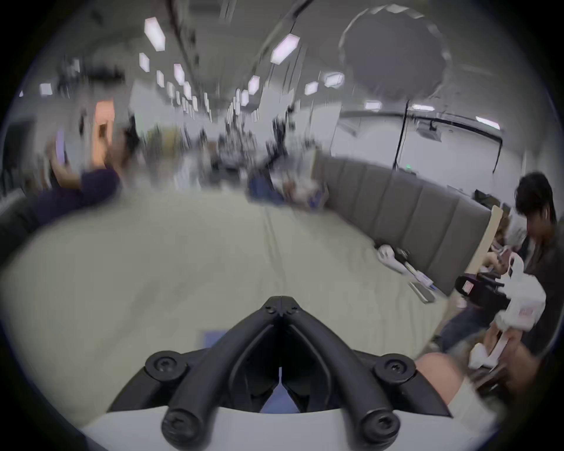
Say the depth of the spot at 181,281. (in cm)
33.6 cm
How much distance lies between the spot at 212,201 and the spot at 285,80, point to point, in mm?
6465 mm
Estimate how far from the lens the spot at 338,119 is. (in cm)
231.0 cm
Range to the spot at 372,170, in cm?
74.9 cm
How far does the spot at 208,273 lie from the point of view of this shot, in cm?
38.6 cm
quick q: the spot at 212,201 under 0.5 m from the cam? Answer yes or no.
No
